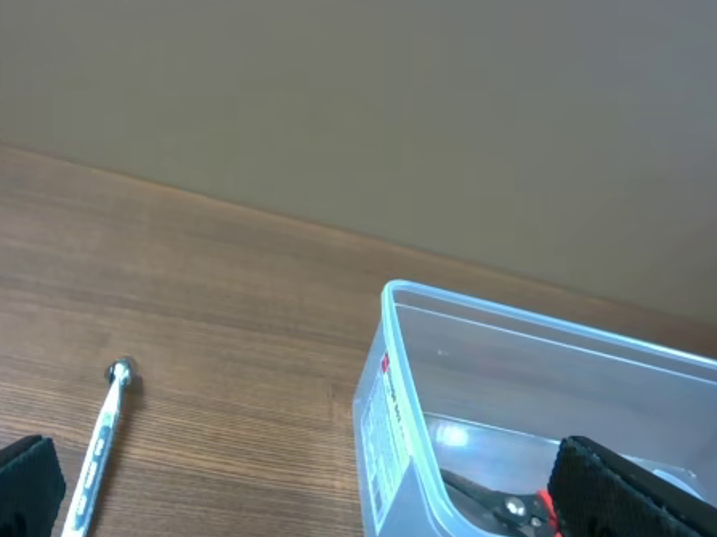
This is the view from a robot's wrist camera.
> The surface at (255, 29) — depth? Use cm. Answer in JSON.
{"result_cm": 51.3}
> Which lies at the greater depth: the surface at (563, 92) or the surface at (55, 480)? Answer in JSON.
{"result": "surface at (563, 92)"}
> Which has the larger distance to the camera, the surface at (89, 215) or the surface at (523, 188)? Answer in JSON.
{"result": "surface at (523, 188)"}
> What is the distance between the camera and the surface at (425, 137)? Use cm. Answer in JSON.
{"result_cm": 58.4}
> does the camera sit more than 30 centimeters from the surface at (289, 101)
Answer in JSON.
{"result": true}
> Please determine how far apart the surface at (563, 92) and the surface at (425, 137) are. Use cm. Answer in JSON.
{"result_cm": 15.0}
